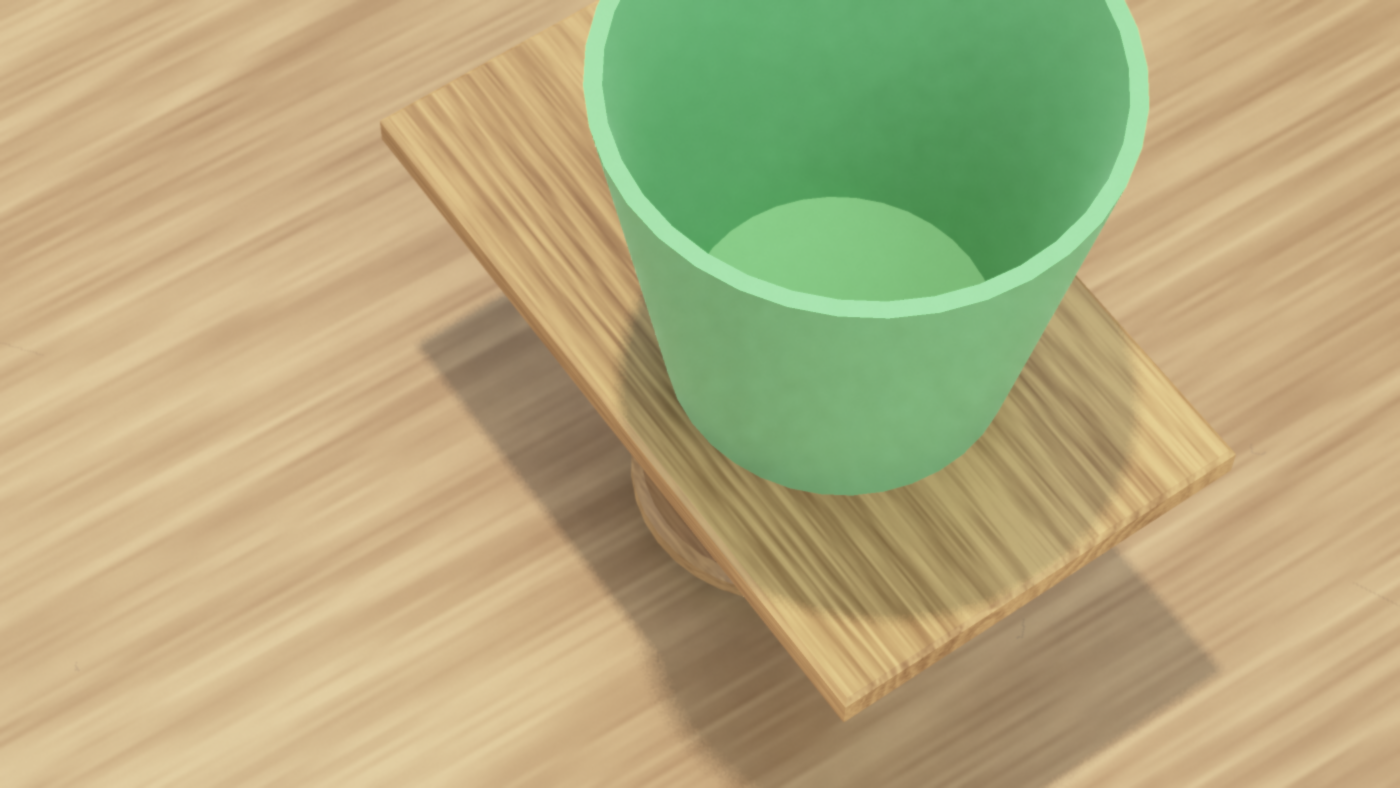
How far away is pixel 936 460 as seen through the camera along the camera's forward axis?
1.904 ft

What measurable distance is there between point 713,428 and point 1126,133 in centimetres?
9.7

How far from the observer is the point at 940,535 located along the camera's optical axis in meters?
0.581

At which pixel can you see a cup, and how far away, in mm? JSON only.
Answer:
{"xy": [859, 208], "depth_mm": 610}

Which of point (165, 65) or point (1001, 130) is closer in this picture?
point (1001, 130)

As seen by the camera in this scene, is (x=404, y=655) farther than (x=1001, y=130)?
Yes

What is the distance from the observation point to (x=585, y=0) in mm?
727

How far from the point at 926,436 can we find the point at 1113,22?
77mm

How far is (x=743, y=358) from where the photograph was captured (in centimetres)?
53.6

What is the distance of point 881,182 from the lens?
1.992 feet

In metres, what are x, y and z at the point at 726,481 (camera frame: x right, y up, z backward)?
(0.005, -0.015, -0.586)

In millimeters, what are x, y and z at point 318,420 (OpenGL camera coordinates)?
(-77, -5, -674)

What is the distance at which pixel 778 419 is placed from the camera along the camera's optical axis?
1.823 ft

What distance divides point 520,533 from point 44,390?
0.102 meters

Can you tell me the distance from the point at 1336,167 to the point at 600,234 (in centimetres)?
18.2

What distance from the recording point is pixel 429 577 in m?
0.656

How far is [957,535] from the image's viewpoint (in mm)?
582
